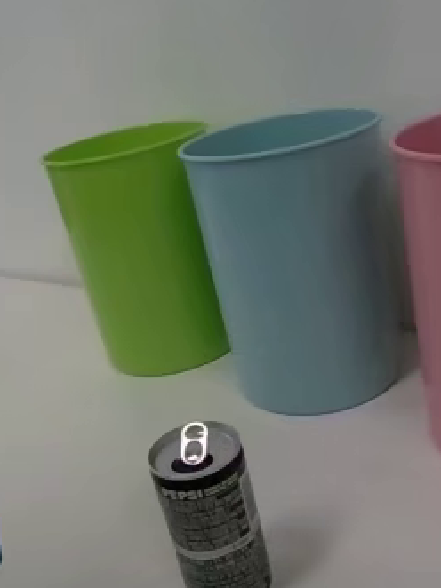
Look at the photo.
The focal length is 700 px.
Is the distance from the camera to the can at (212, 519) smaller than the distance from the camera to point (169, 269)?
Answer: Yes
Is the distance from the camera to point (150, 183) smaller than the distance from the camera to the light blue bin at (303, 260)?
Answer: No
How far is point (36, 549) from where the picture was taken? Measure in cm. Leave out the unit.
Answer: 49.0
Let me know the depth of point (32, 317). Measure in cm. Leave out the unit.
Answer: 93.3
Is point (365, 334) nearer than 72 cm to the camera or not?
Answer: Yes
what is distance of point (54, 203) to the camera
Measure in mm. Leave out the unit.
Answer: 963
